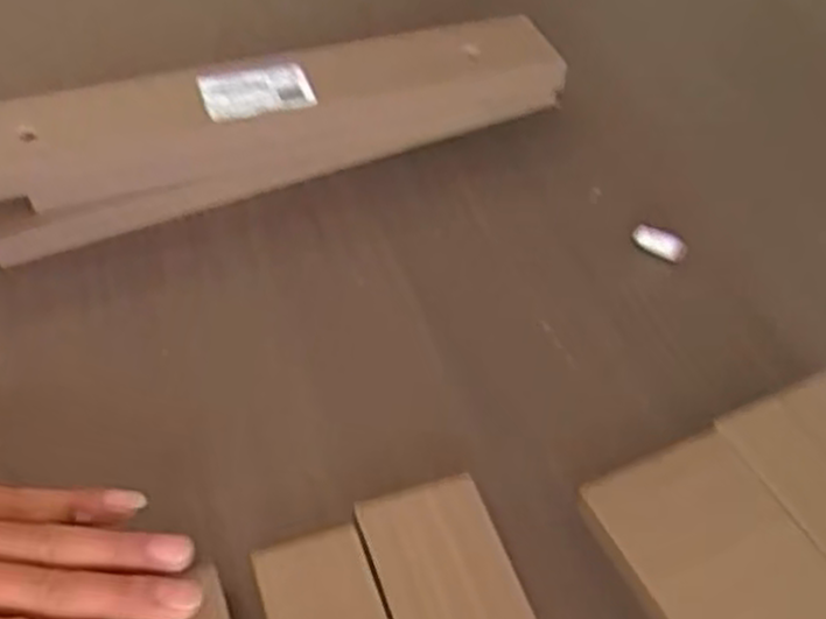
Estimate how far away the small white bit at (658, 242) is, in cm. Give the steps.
Opposite edges: (631, 233), (686, 254)
Actual span ≈ 3.5 cm
Span in the image = √((686 − 631)² + (254 − 233)²) = 59 px
Focal length ≈ 910 px
Distance = focal length × actual span ÷ span in the image = 910 × 3.5 ÷ 59 = 54.0 cm
